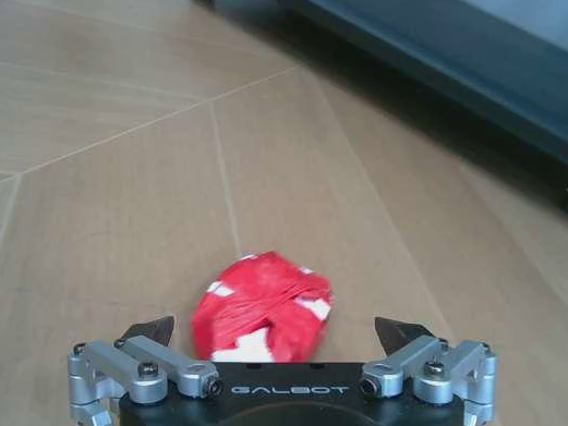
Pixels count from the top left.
Q: What's the front-to-back distance from the crumpled red-and-white wrapper at (261, 315) to the spot at pixel (383, 134), relative to the camera, in millimetres? Tell me briefly.
A: Estimated 270 millimetres.
Q: Find the depth of the spot at pixel (479, 36). (Unit: millimetres) Tell me briefly.
A: 610 millimetres, roughly.
Q: Estimate, in the real 3D scene, the distance from the spot at pixel (479, 36) to the crumpled red-and-white wrapper at (261, 315). (Unit: millimetres) Tell me briefly.
A: Looks like 567 millimetres.
Q: The spot at pixel (227, 275) is how far from the camera, in millimetres? Tell me briefly.
A: Roughly 228 millimetres from the viewpoint.
Q: From where the camera stands, is the spot at pixel (184, 14) or the spot at pixel (225, 88) closer? Tell me briefly.
A: The spot at pixel (225, 88) is the nearer one.
Q: Find the depth of the spot at pixel (127, 208). (Unit: millimetres) Tell me briefly.
A: 274 millimetres, roughly.
Q: Find the depth of the spot at pixel (158, 302). (Unit: millimetres) Tell me briefly.
A: It's about 231 millimetres away.
